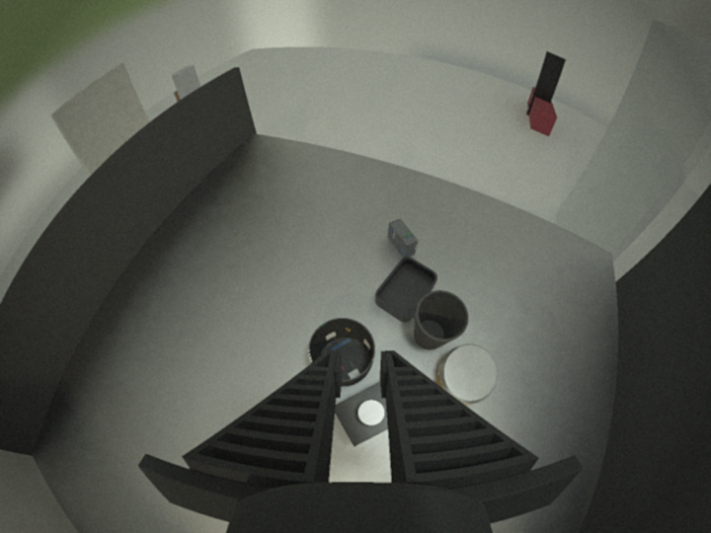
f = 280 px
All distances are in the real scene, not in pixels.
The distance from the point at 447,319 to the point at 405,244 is 136 millimeters.
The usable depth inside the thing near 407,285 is 15 millimeters.
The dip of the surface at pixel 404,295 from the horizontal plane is 0 degrees.
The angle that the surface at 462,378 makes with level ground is 0 degrees.
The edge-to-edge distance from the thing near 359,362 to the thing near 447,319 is 57 millimeters.
